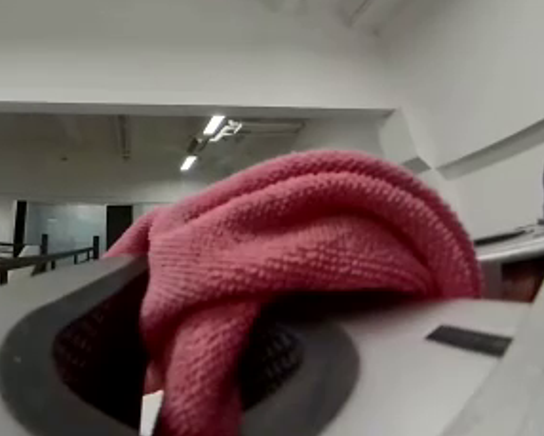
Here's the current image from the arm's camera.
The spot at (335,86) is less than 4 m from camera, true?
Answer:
Yes
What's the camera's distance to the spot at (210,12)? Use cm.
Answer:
The depth is 203.5 cm.
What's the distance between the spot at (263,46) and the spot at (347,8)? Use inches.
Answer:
Around 47.9 in.
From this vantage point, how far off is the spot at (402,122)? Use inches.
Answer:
I'd say 108.5 in.
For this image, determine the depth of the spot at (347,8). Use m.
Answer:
Maybe 2.612 m.
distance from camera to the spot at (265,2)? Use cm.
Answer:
The spot at (265,2) sits about 229.3 cm away.
